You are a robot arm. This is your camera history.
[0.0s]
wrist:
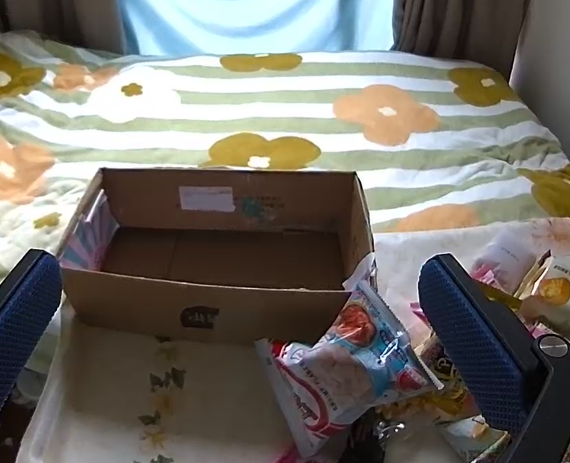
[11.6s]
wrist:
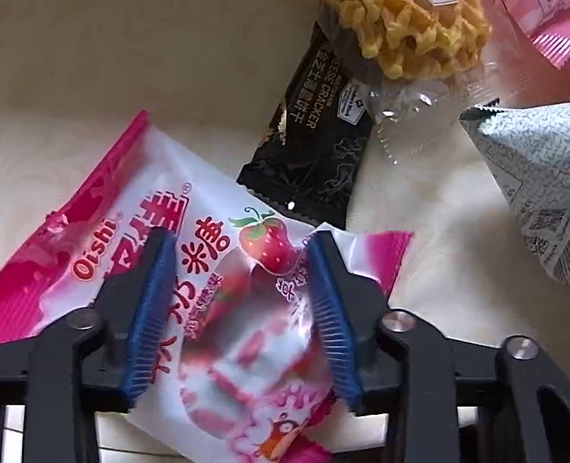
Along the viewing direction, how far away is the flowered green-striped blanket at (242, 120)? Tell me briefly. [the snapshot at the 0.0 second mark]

The flowered green-striped blanket at (242, 120) sits about 43 in away.

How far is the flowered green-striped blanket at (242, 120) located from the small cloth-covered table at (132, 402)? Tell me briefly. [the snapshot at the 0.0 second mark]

They're about 33 in apart.

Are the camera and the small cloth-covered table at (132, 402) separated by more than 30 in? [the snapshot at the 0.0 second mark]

No.

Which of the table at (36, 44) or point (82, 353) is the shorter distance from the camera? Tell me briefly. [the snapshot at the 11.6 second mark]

Point (82, 353), by the look of it.

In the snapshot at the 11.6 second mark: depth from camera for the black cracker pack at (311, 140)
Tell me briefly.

Around 6 in.

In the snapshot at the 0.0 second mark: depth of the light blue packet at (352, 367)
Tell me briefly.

The camera is 13 in from the light blue packet at (352, 367).

